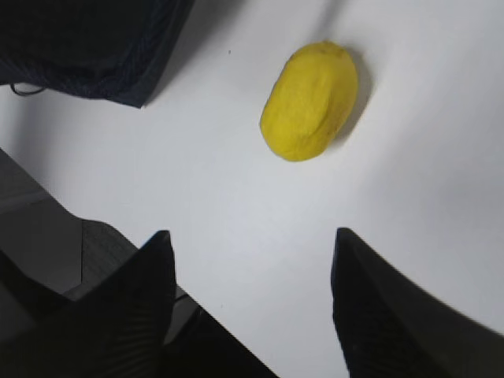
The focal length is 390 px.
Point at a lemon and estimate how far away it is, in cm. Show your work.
Position in the image: (309, 101)
Edge pixels: (282, 158), (341, 46)
Span in the image = √((341 - 282)² + (158 - 46)²) = 127 px
True span ≈ 6.8 cm
Depth = focal length × true span / span in the image = 390 × 6.8 / 127 = 20.9 cm
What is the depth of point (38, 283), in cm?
43.8
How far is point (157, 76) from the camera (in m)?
0.28
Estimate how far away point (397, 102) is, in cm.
22.0
